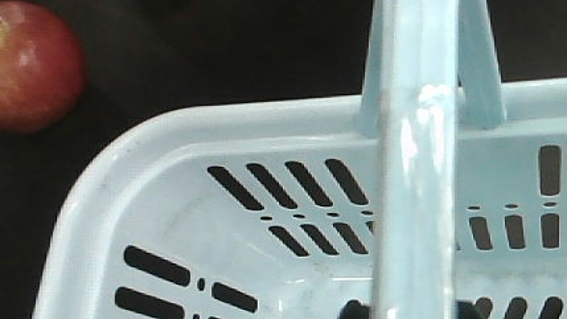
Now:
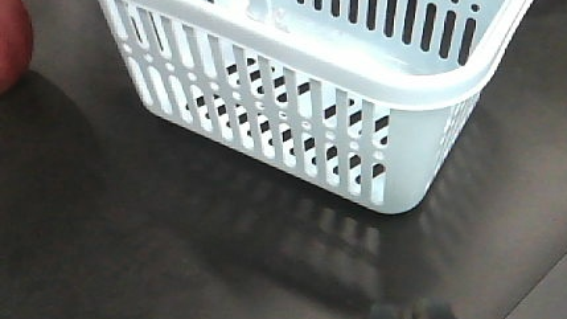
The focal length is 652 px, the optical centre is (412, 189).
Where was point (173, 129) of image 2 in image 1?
hidden
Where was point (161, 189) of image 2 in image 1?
hidden
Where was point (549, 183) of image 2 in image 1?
out of view
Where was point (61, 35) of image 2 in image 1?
[104, 37]
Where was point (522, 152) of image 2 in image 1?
hidden
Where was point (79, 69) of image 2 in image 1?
[128, 75]
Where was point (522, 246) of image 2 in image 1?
hidden
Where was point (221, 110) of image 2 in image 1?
hidden
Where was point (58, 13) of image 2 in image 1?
[98, 13]
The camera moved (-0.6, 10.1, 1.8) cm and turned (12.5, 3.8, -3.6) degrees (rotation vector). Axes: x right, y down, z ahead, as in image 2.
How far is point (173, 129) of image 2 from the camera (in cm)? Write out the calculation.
In image 1: hidden, so can't triangulate
Depth by eye ≈ 48.4 cm
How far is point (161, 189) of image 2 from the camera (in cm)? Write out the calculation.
In image 1: hidden, so can't triangulate
Depth by eye ≈ 45.0 cm
